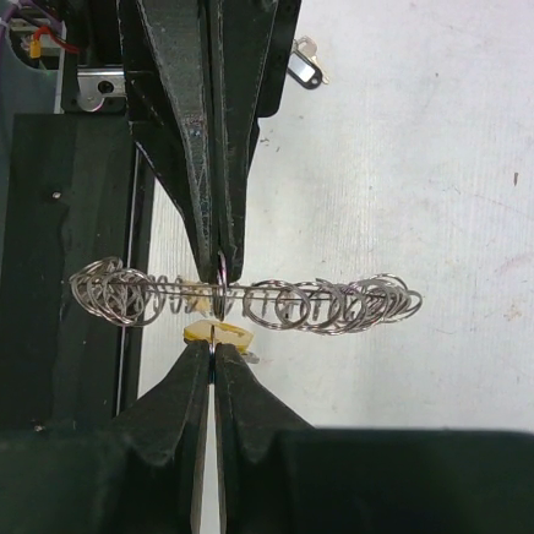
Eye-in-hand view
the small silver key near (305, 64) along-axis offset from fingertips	39.4 cm
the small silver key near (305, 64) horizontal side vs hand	right
